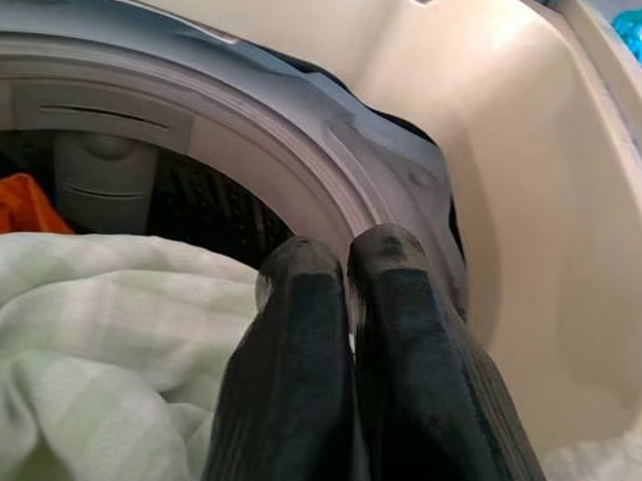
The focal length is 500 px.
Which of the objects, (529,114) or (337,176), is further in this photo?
(337,176)

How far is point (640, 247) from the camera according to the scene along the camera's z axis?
19.1 cm

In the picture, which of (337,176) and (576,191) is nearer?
(576,191)

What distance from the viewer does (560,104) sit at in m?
0.255

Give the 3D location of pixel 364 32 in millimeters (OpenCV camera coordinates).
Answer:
(26, -127, 297)

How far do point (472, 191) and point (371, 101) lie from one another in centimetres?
9.0

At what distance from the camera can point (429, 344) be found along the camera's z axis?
0.061 meters

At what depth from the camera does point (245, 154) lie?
39.9 centimetres

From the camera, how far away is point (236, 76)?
0.362 metres

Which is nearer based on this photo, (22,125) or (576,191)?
(576,191)

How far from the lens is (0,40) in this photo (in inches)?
12.40

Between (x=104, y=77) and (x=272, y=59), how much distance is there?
12.6 cm

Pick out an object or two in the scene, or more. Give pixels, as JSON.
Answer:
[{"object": "orange garment", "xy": [15, 205]}]

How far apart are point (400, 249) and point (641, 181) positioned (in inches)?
6.80

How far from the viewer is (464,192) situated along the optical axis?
12.04 inches

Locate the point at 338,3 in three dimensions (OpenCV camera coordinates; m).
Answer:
(0.010, -0.141, 0.287)

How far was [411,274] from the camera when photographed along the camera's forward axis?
0.072 m

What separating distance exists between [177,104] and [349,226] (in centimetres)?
16.4
